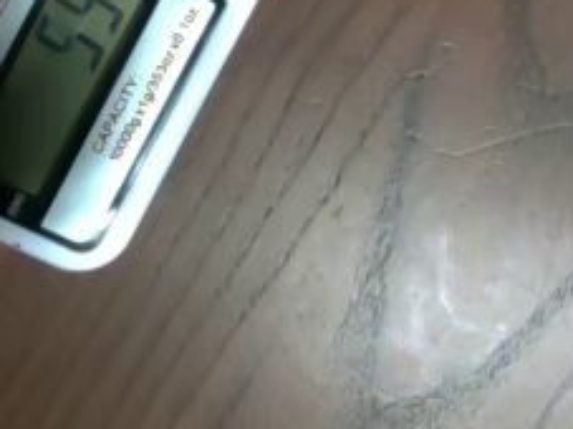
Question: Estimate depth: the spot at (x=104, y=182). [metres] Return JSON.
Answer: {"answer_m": 0.187}

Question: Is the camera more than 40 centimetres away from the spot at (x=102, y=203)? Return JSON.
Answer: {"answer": false}

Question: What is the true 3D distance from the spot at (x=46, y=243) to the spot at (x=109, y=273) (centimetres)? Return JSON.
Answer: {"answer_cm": 2.6}

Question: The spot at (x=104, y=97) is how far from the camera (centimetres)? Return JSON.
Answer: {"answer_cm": 18.3}

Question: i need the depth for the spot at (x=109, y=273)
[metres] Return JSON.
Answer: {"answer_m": 0.208}

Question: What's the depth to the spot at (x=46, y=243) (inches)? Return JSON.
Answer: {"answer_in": 7.3}

